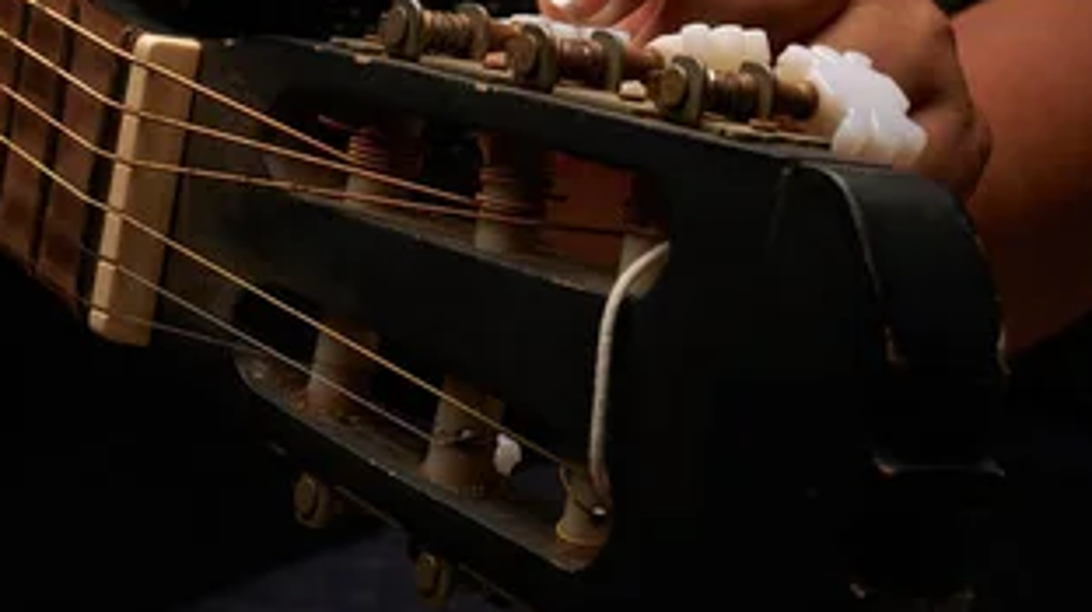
- What's the depth of the guitar headstock located at (614,333) in this frame? Answer in a sentence.
- Measured from the camera, the guitar headstock located at (614,333) is 48 cm away.
- Estimate how far from the lens the point at (610,312) is. Answer in a sentence.
- The depth of the point at (610,312) is 47 cm.
- Can you tell me whether the point at (250,312) or the point at (610,428) is closer to the camera? Answer in a sentence.
- Between the point at (250,312) and the point at (610,428), the lens is nearest to the point at (610,428).
- Depth estimate for the point at (180,103), please. Answer in a sentence.
- The distance between the lens and the point at (180,103) is 56 cm.
- I'm wondering how far the point at (180,103) is from the guitar headstock located at (614,333). Answer in a sentence.
- The guitar headstock located at (614,333) and the point at (180,103) sit about 11 cm from each other.
- what's the real distance the point at (610,312) to the point at (610,428)
Answer in a sentence.
- The distance of the point at (610,312) from the point at (610,428) is about 2 cm.
